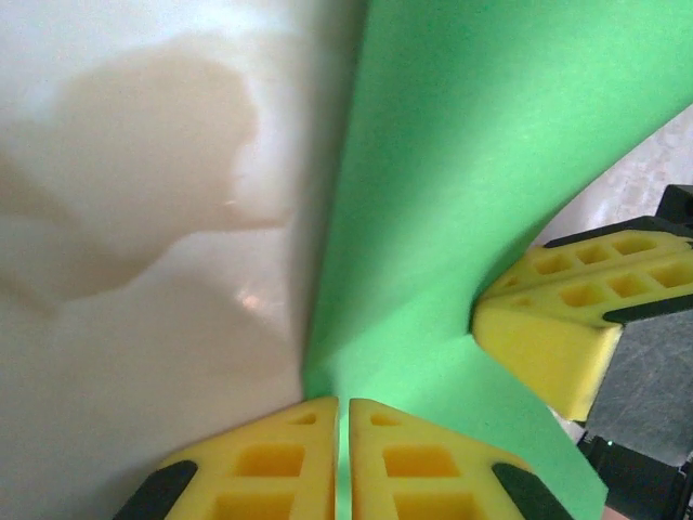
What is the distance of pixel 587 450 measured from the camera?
37.6cm

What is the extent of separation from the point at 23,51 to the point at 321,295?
5.5 centimetres

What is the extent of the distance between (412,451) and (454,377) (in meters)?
0.07

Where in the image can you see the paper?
(455, 164)

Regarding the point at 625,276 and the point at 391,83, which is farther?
the point at 625,276

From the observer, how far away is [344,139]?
7.7cm

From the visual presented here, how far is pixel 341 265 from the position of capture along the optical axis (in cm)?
8.1

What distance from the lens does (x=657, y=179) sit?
0.31 m

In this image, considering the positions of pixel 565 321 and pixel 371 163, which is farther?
pixel 565 321

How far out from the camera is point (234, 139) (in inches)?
2.42

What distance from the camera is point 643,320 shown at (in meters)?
0.10

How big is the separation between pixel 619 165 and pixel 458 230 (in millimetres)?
175

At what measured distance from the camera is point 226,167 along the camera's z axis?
0.202ft

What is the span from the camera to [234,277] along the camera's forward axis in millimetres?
68

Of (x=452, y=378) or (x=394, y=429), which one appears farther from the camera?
(x=452, y=378)

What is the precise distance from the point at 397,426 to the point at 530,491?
0.081 feet

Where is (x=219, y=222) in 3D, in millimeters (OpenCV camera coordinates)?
(-18, -6, 63)

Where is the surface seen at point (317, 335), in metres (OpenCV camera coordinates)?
(-0.004, 0.014, 0.084)
